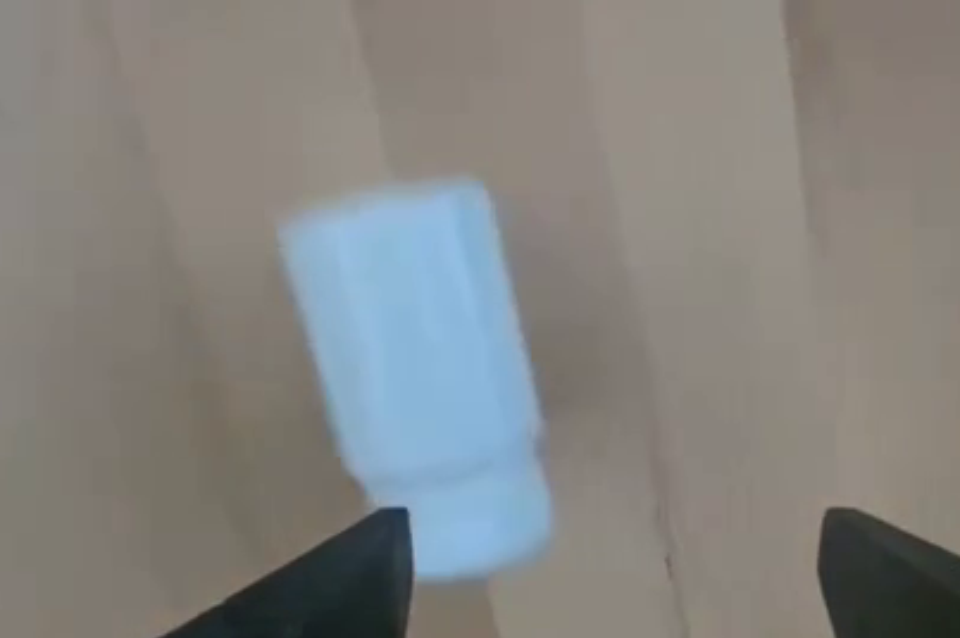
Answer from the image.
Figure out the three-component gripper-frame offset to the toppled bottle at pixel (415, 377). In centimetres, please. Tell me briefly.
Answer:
Head 3.4 centimeters to the left, 1.1 centimeters up and 5.2 centimeters forward.
